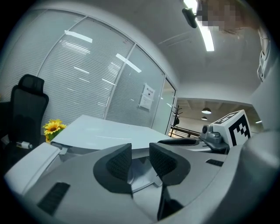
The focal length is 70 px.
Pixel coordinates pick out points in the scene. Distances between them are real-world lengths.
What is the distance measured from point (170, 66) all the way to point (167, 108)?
54.94 inches

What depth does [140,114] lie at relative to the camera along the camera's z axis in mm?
1262

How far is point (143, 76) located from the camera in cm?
118.6

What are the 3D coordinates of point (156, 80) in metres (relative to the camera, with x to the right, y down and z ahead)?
(0.360, -0.698, 1.422)

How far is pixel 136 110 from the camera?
1.18 metres

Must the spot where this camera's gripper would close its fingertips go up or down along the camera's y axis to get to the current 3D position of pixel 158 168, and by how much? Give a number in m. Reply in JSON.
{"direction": "down", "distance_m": 0.022}

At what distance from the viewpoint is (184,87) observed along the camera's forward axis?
2192mm

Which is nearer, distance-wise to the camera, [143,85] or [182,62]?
[143,85]

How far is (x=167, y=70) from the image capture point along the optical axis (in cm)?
170.3

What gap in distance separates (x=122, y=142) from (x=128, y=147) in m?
0.07

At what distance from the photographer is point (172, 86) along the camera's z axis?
2.05m

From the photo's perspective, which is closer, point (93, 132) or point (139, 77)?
point (93, 132)

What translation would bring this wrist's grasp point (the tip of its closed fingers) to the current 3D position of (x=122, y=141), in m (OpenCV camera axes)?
(-0.052, 0.023, 0.048)

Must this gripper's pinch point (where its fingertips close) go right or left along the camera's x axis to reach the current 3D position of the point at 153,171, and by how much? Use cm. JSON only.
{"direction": "right", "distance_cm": 4.8}

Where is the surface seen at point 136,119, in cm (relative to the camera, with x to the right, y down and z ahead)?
(-8.3, 15.2, 120.2)

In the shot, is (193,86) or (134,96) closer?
(134,96)

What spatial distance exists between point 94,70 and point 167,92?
6.218ft

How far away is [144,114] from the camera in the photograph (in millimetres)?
1334

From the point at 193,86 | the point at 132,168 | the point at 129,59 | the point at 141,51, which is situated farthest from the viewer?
the point at 193,86

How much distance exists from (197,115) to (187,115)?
61.4 centimetres

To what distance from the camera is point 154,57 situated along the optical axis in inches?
50.85

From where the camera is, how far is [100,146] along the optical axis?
10.2 cm

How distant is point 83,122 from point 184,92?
9.168ft

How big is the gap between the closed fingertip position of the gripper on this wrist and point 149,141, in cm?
10.7

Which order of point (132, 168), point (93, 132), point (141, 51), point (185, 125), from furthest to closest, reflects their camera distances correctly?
point (185, 125)
point (141, 51)
point (132, 168)
point (93, 132)

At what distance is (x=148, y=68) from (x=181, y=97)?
170.5 centimetres

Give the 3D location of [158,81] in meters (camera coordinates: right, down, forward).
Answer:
(0.440, -0.721, 1.484)
